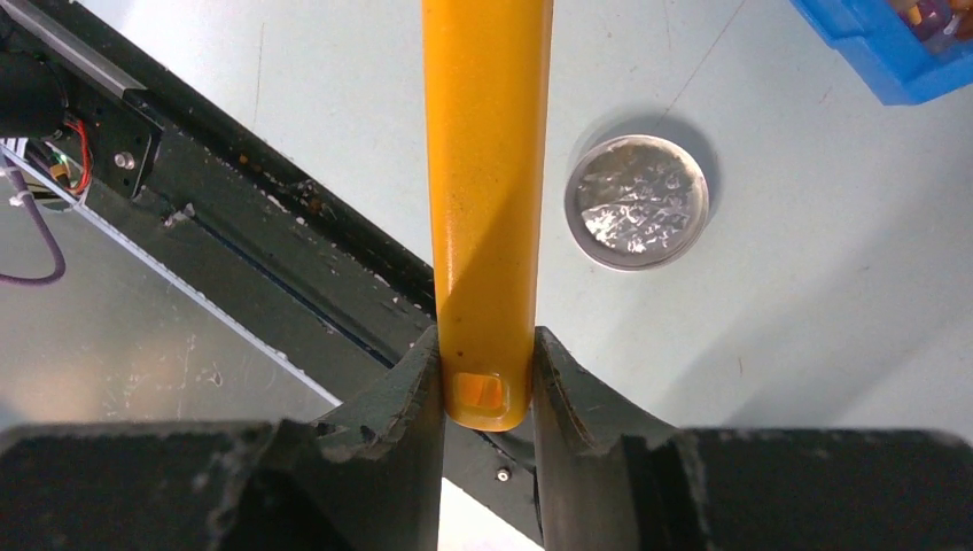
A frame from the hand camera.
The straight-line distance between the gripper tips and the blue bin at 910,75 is twenty-three centimetres.
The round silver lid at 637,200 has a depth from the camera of thirty-one centimetres.
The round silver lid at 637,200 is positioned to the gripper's right.
